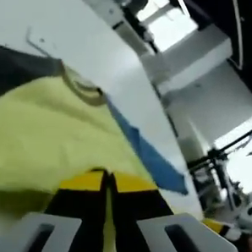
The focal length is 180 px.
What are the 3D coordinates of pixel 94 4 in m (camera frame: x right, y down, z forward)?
(-0.365, -1.471, 1.803)

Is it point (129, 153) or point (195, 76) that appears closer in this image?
point (129, 153)

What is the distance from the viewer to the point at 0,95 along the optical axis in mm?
154

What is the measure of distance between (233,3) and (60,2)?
3.372 metres

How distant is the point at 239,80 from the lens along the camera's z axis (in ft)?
13.686

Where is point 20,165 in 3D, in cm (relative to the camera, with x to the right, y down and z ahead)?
(-9.8, 4.1, 14.7)

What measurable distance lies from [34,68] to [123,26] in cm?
247.9

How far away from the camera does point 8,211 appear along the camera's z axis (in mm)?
115

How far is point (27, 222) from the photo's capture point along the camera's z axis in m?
0.056

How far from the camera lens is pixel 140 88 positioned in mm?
725

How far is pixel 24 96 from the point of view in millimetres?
182

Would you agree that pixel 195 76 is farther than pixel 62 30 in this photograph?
Yes

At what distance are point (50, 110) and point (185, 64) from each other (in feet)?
14.068

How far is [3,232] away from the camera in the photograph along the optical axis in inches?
4.01

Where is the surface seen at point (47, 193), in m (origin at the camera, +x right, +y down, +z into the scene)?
(-0.076, 0.071, 0.160)

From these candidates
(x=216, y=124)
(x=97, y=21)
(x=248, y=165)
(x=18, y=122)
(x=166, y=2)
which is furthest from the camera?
(x=166, y=2)

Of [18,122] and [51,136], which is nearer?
[18,122]

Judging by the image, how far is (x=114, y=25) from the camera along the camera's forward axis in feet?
7.674

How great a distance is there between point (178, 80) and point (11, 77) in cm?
436.7

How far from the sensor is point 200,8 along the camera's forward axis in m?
4.035

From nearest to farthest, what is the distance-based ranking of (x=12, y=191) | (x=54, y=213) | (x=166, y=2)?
(x=54, y=213)
(x=12, y=191)
(x=166, y=2)

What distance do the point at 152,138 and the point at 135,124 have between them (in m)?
0.096

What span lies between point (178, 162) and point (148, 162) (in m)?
0.309
